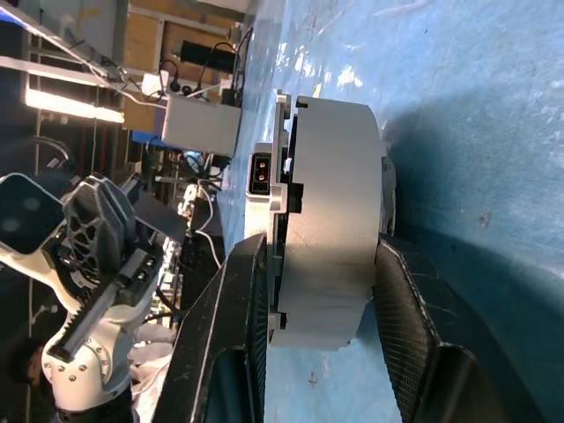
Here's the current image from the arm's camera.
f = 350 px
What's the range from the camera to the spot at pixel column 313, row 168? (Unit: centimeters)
Estimated at 9.4 centimeters.
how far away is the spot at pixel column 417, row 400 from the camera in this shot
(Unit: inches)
The depth is 2.6 inches.
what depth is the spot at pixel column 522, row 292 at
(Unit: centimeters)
It's roughly 7.8 centimeters from the lens.
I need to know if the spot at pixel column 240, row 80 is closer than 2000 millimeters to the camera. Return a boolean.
true
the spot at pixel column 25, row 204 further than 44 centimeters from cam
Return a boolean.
false
